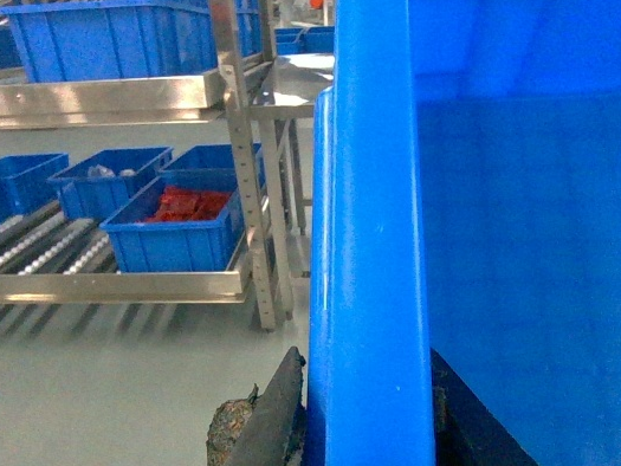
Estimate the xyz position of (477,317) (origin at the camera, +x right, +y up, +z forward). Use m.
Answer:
(0.082, -0.042, 0.232)

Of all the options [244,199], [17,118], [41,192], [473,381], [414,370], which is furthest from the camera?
[41,192]

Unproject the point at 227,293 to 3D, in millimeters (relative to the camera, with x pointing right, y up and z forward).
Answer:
(-238, -177, 1385)

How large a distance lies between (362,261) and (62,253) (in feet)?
5.868

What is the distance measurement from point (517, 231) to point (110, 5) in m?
1.059

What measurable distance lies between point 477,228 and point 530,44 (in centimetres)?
9.8

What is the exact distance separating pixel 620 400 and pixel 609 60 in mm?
175

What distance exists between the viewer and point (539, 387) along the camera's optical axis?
216mm

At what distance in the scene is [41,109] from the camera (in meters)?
1.143

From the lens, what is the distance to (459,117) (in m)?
0.274

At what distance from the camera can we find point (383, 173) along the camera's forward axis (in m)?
0.085

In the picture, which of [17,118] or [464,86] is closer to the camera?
[464,86]

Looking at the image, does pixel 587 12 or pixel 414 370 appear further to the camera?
pixel 587 12

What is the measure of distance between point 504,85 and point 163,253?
4.071ft

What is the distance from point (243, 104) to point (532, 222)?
3.642 feet

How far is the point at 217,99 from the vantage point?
46.54 inches

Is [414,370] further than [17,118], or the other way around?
[17,118]

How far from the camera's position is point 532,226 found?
248 mm

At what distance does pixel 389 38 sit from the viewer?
9.7cm

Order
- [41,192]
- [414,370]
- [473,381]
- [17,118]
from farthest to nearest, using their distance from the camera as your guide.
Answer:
1. [41,192]
2. [17,118]
3. [473,381]
4. [414,370]

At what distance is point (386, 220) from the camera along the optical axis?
8.1cm

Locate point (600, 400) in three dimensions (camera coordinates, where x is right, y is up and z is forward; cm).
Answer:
(13.3, -7.7, 21.2)

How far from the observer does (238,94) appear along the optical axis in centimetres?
123.8
